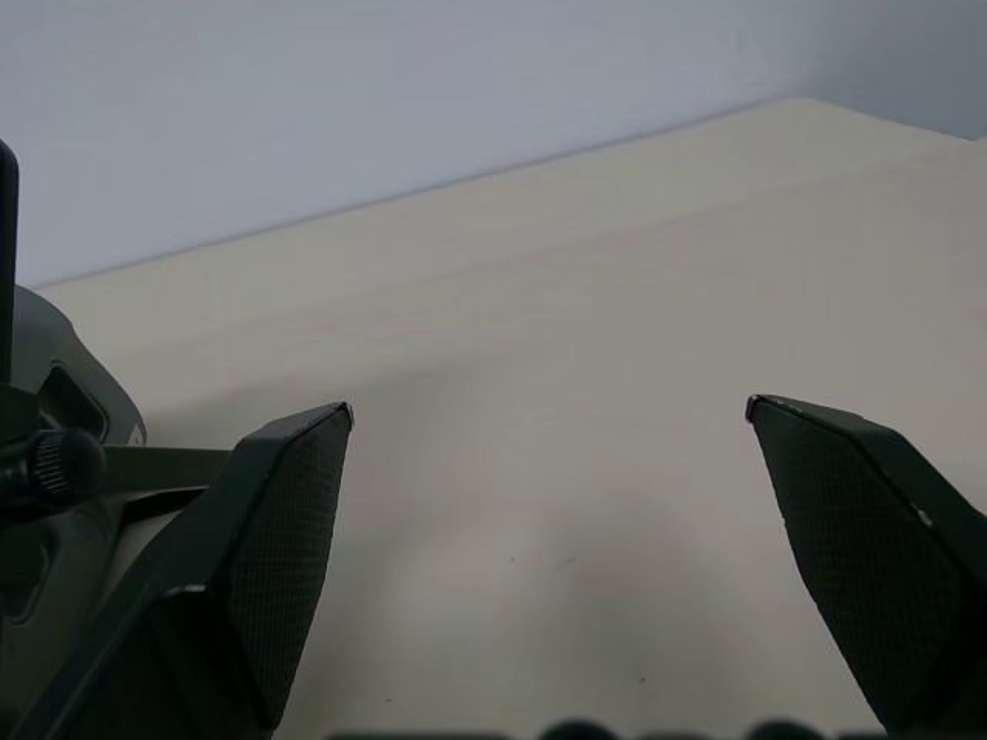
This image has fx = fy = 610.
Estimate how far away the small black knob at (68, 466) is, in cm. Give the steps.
Physical size ≈ 1.4 cm
Opposite edges: (68, 429), (68, 506)
Apparent size = 506 − 429 = 77 px
Distance = focal length × physical size / apparent size = 610 × 1.4 / 77 = 11.1 cm
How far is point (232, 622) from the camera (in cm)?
6.0
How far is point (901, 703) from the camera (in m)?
0.068
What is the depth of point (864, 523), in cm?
7.3
